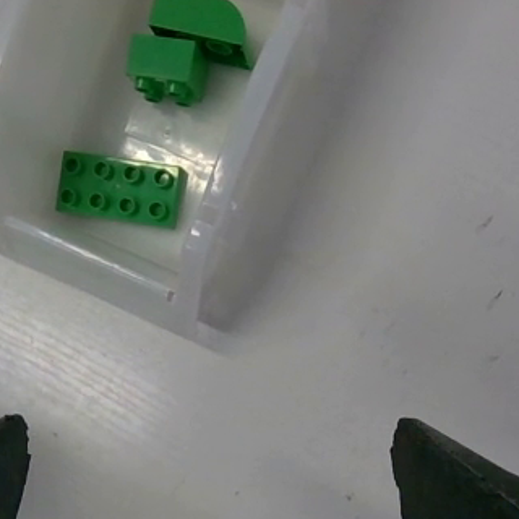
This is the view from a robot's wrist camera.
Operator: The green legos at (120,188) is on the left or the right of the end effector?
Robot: left
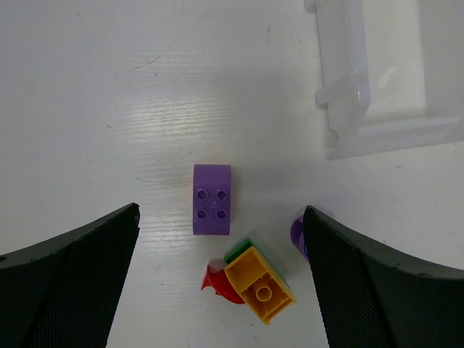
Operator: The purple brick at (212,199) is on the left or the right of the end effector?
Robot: left
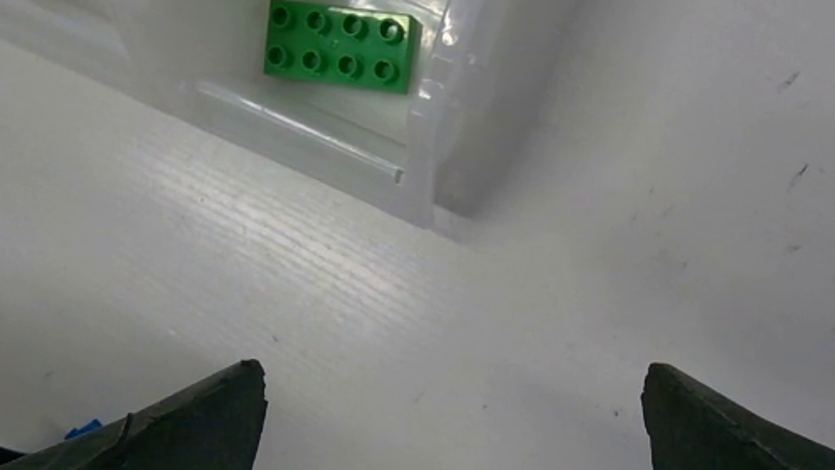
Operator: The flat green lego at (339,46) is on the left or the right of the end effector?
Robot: left
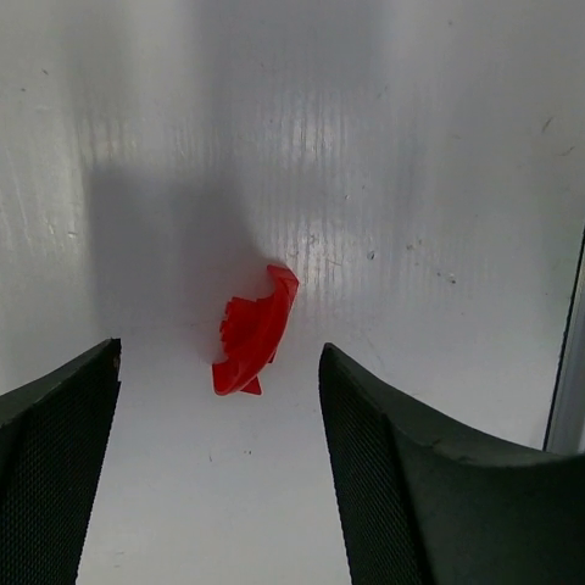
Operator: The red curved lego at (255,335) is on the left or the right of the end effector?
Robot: right
